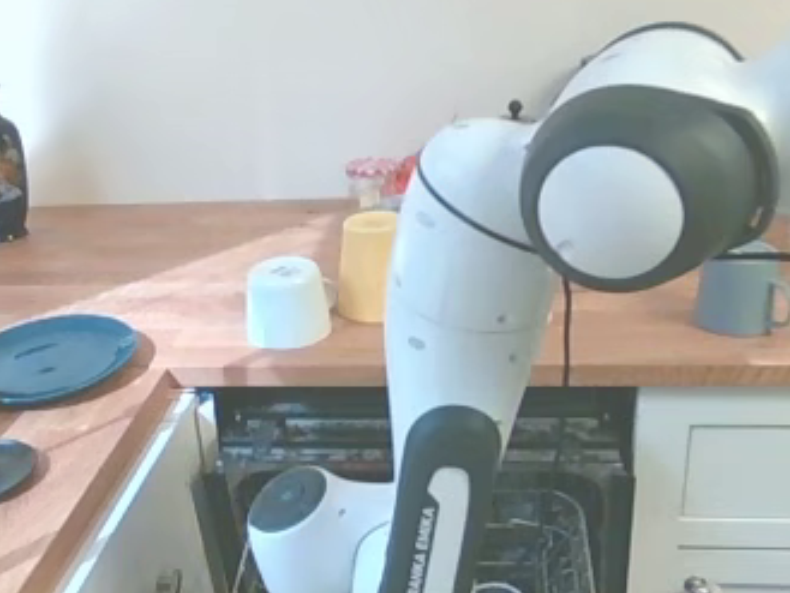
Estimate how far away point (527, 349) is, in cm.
63.3
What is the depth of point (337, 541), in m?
0.76
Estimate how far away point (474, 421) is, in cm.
61.4
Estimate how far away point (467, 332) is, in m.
0.61
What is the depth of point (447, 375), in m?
0.62
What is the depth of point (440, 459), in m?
0.62
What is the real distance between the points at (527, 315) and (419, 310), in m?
0.07
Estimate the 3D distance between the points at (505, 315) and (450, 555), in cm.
17.0
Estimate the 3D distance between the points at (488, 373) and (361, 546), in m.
0.21
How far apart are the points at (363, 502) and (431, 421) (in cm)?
16.4
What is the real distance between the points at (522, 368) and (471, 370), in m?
0.04
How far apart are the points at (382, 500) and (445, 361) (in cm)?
18.6
